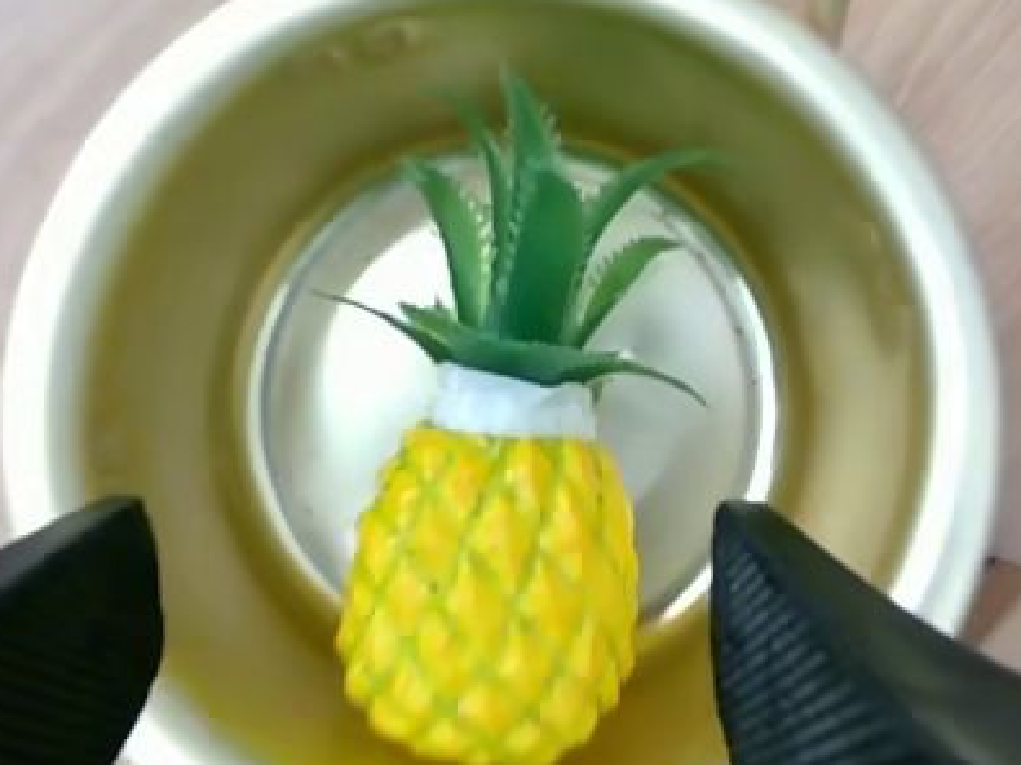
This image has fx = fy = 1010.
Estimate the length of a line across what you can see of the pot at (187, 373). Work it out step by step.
Real span ≈ 16.2 cm
Edges: (10, 511), (964, 247)
Apparent span = √((964 - 10)² + (511 - 247)²) = 990 px
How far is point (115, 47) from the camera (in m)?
0.251
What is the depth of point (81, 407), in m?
0.168
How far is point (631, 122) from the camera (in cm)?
21.3
